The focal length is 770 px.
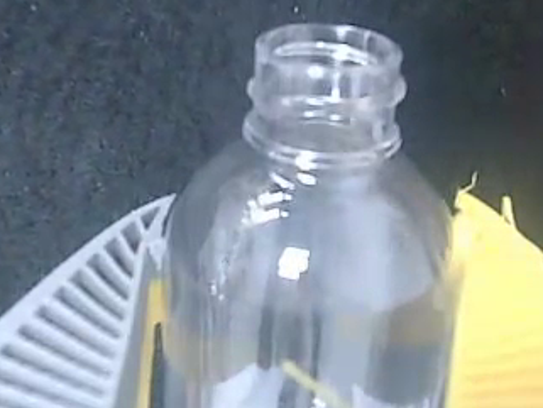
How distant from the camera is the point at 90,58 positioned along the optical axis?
0.561 ft

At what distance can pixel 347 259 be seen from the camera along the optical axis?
10.8cm

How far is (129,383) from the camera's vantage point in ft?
0.322

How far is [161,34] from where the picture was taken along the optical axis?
17.0 centimetres

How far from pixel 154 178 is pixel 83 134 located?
0.062 ft

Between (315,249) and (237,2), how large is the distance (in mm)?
79

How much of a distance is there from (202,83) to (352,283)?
0.264ft

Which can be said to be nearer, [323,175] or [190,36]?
[323,175]

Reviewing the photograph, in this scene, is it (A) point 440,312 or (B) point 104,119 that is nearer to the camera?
(A) point 440,312

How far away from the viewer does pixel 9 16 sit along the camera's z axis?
6.64 inches

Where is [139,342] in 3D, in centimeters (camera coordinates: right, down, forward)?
(-1.7, 1.8, 10.4)

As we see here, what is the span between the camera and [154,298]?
112 millimetres

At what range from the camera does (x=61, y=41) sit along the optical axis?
0.170 m

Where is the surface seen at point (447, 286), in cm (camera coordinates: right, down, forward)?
(2.5, 1.2, 11.1)

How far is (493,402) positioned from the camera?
0.092 metres

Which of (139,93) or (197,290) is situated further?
(139,93)
